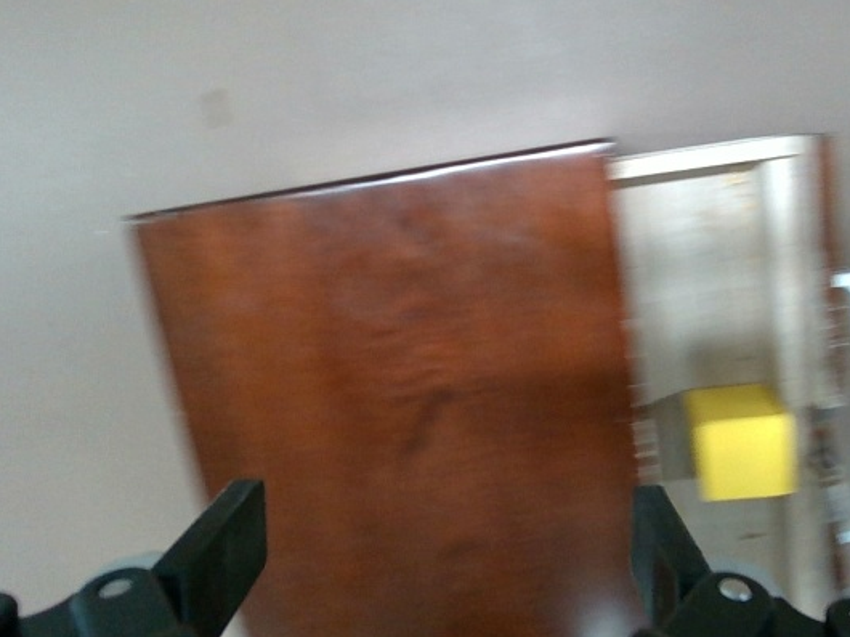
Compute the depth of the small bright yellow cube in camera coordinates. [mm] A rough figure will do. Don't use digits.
three hundred forty-four millimetres
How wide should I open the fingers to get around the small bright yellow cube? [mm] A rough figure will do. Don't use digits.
fifty-six millimetres
